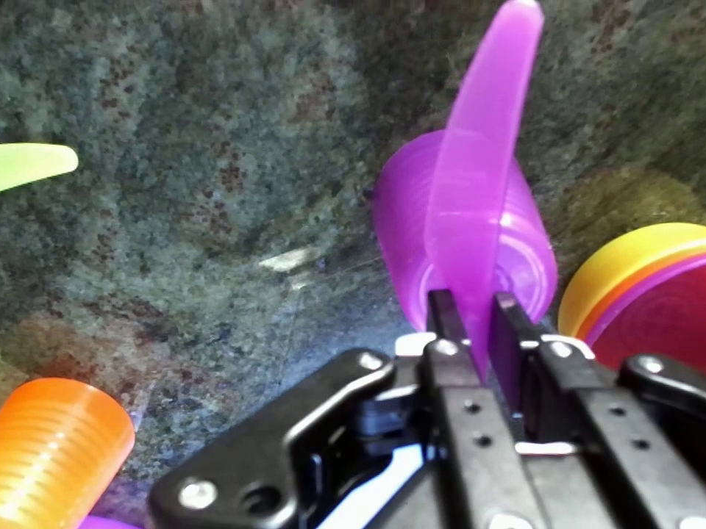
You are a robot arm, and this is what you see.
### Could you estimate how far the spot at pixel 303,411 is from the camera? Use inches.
Approximately 4.1 in.

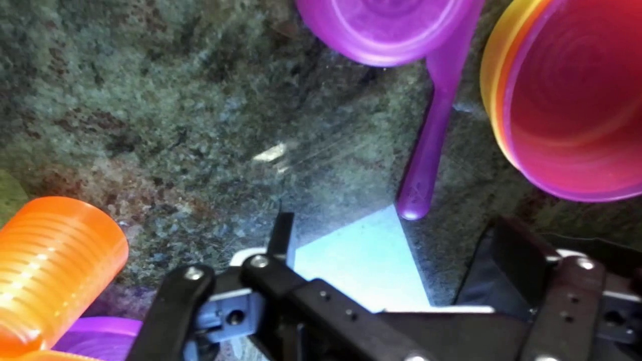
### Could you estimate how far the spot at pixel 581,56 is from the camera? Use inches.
Approximately 7.7 in.

